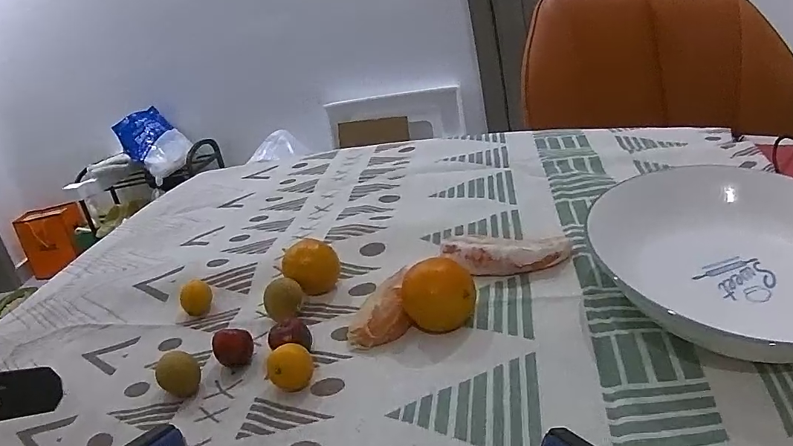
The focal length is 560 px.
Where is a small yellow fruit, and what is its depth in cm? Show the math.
Position in the image: (287, 365)
Edges: (290, 343), (290, 391)
Span in the image = 391 - 343 = 48 px
Actual span: about 2.5 cm
Distance = focal length * actual span / span in the image = 560 * 2.5 / 48 = 29.2 cm
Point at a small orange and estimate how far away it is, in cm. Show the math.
Position in the image: (436, 288)
Edges: (401, 294), (476, 294)
Span in the image = 476 - 401 = 75 px
Actual span: about 4.1 cm
Distance = focal length * actual span / span in the image = 560 * 4.1 / 75 = 30.6 cm
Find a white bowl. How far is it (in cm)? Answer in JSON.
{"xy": [766, 267], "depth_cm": 28.0}
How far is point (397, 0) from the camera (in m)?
1.604
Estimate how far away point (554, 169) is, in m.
0.463
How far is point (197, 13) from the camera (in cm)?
177.4
